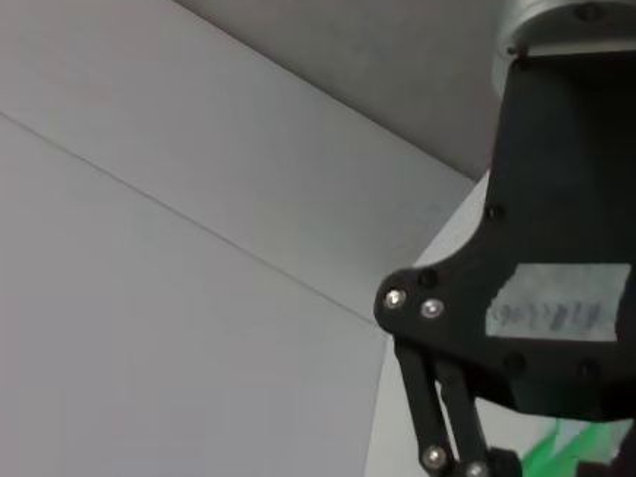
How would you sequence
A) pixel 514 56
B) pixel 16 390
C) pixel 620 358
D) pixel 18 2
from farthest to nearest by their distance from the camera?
pixel 18 2 > pixel 16 390 > pixel 514 56 > pixel 620 358

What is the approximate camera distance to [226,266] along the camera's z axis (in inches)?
32.70

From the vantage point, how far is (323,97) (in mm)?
1089

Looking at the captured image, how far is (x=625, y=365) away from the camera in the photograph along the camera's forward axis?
197 mm

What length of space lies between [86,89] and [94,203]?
0.152 metres

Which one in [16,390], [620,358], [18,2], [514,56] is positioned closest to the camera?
[620,358]

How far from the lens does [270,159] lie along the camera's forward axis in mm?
963

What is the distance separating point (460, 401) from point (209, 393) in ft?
1.750

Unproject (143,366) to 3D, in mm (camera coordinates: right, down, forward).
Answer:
(-141, 104, 712)

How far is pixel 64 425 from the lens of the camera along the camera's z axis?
2.118 ft

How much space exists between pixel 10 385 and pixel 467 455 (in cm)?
51.4

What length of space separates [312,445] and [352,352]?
123 mm

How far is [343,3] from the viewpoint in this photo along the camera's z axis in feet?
3.292

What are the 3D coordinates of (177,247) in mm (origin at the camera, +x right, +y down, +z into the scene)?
(-130, 8, 815)

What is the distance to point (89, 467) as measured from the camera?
0.632 meters

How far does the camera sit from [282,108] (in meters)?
1.033

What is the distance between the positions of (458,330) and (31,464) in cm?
48.2

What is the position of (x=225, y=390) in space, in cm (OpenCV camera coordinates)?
(-7.7, 12.7, 73.6)

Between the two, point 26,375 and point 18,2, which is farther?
point 18,2

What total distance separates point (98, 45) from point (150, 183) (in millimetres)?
189

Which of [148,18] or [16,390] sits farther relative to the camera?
[148,18]

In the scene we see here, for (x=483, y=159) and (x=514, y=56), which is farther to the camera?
(x=483, y=159)

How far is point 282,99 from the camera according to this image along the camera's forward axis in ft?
3.422
